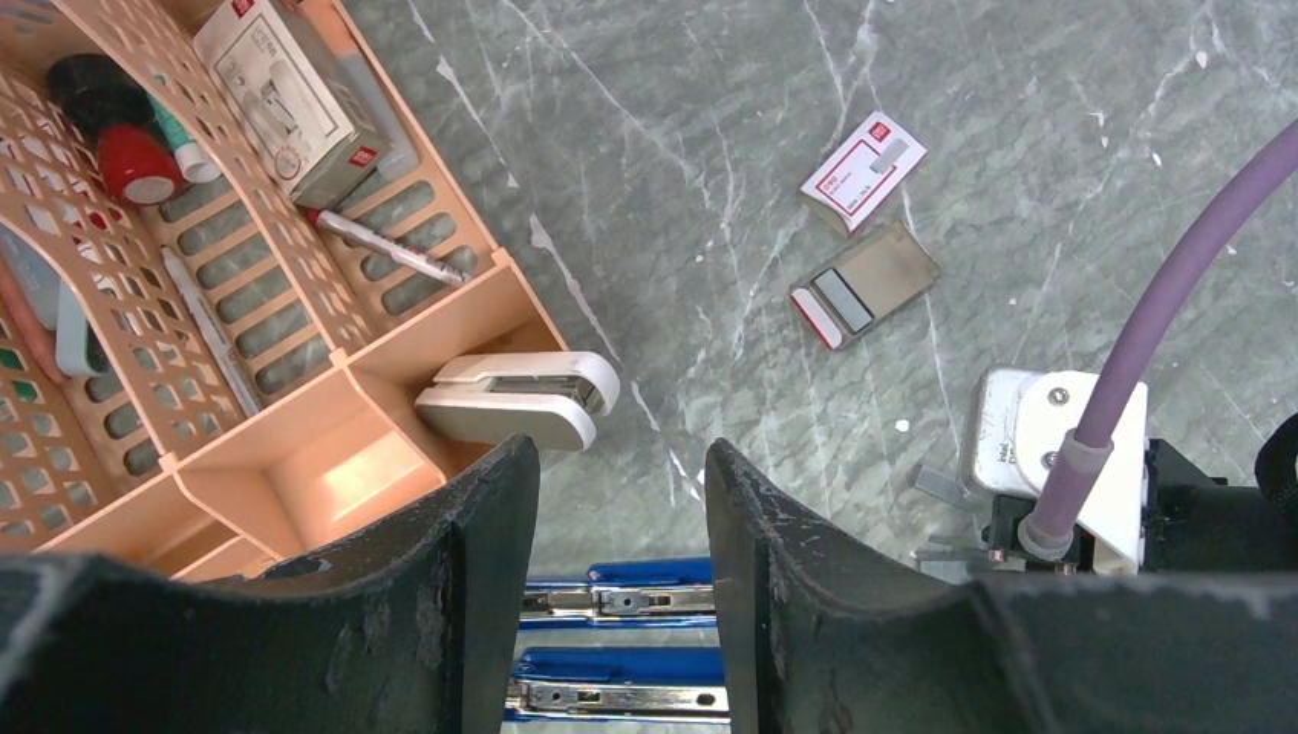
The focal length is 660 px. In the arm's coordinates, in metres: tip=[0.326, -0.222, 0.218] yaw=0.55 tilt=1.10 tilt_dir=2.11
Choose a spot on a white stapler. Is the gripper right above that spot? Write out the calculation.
White stapler: pixel (533, 393)
Where the gripper would land: (629, 484)
Offset right in the image ≈ -0.044 m
Offset up in the image ≈ 0.037 m
Image right, in the arm's axes = (cos(yaw), sin(yaw)) = (cos(0.55), sin(0.55)) = (0.853, 0.523)
Image up, in the arm's axes = (-sin(yaw), cos(yaw)) = (-0.523, 0.853)
Move = offset right · image right + offset up · image up = -0.044 · (0.853, 0.523) + 0.037 · (-0.523, 0.853) = (-0.057, 0.009) m
Goal = tip + move = (0.326, -0.222) + (-0.057, 0.009) = (0.269, -0.213) m
Distance to move = √((-0.057)² + 0.009²) = 0.058 m
Lined up (within 0.02 m)? 0.058 ≥ 0.02, so no
